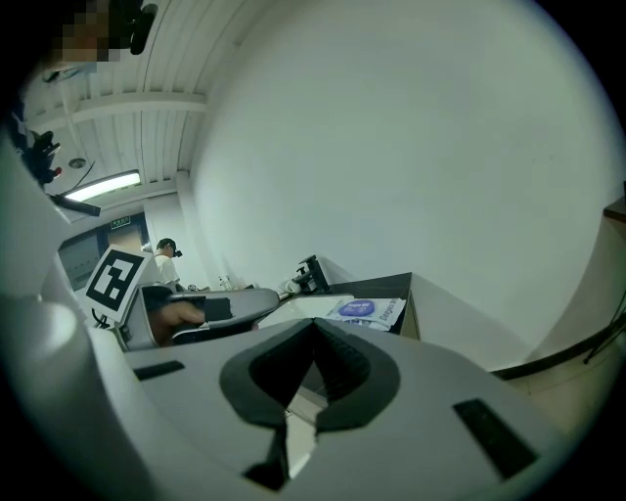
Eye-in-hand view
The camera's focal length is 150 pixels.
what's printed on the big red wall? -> nothing, and the wall is white
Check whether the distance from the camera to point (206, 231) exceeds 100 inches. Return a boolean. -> false
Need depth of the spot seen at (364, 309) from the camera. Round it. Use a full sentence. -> The range from the camera to the spot seen at (364, 309) is 14 inches.
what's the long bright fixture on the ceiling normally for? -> lighting the room
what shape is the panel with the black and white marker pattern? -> It's a flat square, seen at a tilt.
